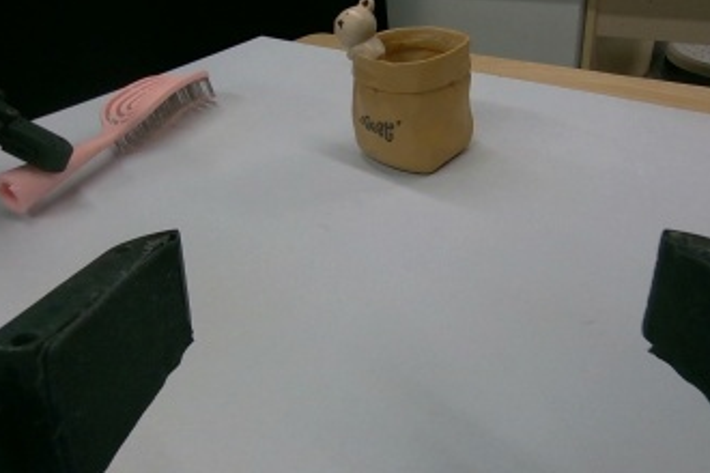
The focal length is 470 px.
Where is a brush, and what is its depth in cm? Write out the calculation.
Position in the image: (153, 99)
Edges: (0, 198), (202, 71)
Size in pixels = √((202 - 0)² + (198 - 71)²) = 239 px
Actual size ≈ 20.7 cm
Distance from the camera = focal length × actual size / size in pixels = 470 × 20.7 / 239 = 40.7 cm
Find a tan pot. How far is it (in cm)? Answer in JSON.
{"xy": [409, 84], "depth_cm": 27.7}
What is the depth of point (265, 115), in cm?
44.2
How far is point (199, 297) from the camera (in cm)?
24.7
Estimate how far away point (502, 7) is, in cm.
146.4
